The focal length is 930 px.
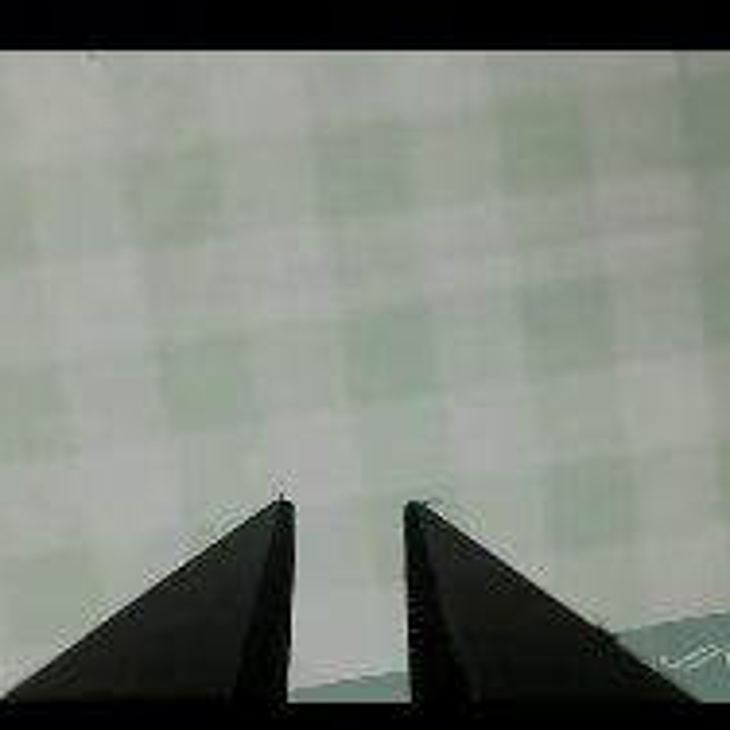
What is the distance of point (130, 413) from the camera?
0.38m

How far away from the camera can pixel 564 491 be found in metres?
0.40

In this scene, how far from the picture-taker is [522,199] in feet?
1.30

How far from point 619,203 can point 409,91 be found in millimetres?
101

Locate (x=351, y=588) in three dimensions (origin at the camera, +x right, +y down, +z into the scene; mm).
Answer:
(-6, 95, 395)

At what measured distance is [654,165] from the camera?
0.40m

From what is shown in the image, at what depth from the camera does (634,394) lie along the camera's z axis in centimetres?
40.5

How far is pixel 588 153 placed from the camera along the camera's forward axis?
40.0 centimetres

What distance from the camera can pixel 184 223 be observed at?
38.3cm

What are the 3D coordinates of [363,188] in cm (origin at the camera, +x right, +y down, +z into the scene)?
(-0.1, -7.3, 39.0)

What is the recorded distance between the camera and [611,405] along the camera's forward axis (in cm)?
40.4

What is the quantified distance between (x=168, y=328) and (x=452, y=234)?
0.408ft

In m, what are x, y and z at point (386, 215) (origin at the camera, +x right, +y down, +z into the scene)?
(0.009, -0.062, 0.392)

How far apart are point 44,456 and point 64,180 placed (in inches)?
4.42

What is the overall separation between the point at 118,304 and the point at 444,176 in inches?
5.71

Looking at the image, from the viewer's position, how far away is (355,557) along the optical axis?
0.40m

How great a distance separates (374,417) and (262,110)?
135 millimetres

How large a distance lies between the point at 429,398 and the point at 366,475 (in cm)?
4.2
